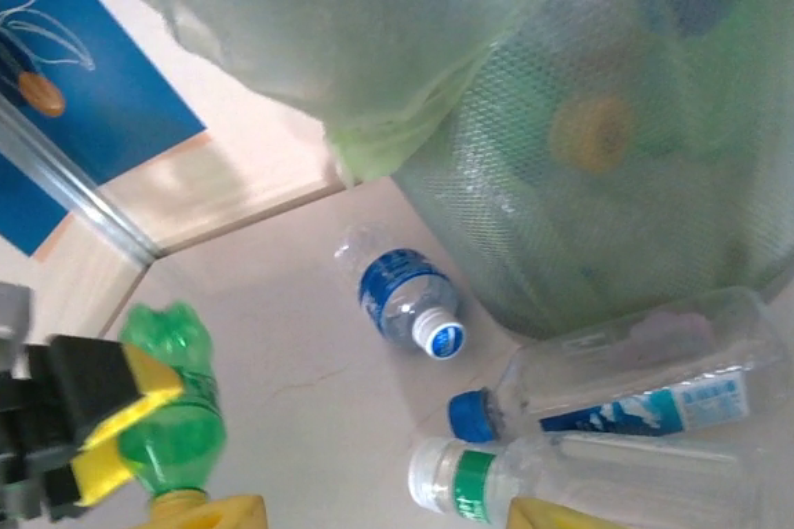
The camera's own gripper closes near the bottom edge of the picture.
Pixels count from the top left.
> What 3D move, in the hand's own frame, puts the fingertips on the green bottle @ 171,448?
0.110 m left, 0.107 m down, 0.151 m forward
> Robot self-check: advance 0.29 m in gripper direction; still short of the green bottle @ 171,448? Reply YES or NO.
NO
